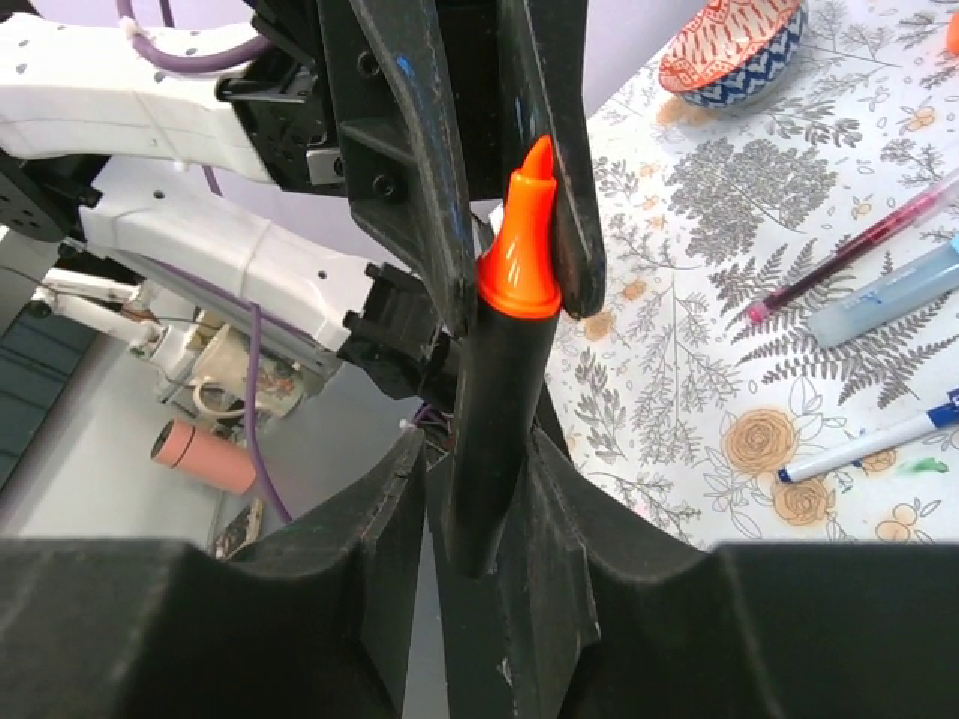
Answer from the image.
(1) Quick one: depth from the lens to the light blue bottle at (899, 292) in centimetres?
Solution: 30
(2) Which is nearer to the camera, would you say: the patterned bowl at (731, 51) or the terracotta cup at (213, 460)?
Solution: patterned bowl
